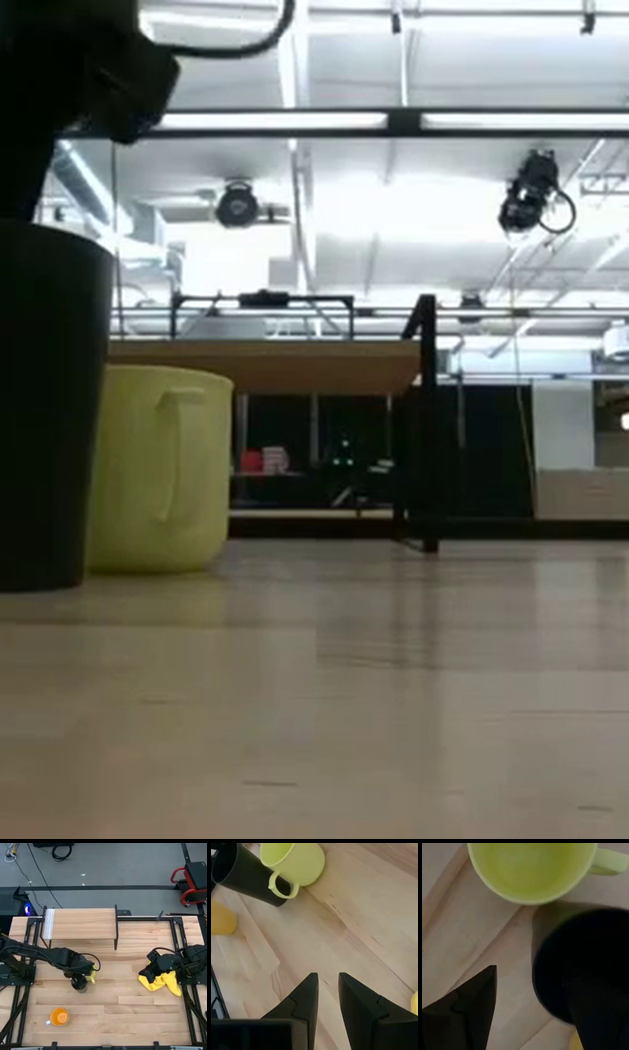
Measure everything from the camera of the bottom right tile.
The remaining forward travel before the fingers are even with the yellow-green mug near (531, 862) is 12.9 cm.
